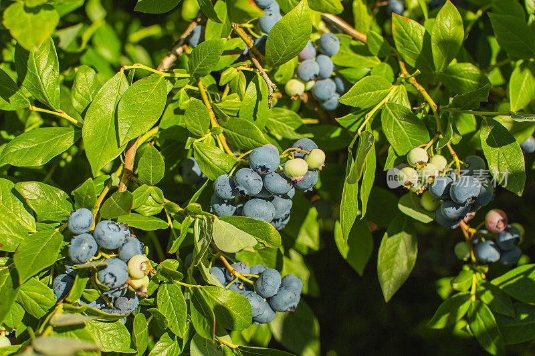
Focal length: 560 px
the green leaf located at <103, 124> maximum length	5 cm
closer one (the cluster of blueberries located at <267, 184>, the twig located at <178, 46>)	the cluster of blueberries
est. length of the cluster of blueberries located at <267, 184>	6 cm
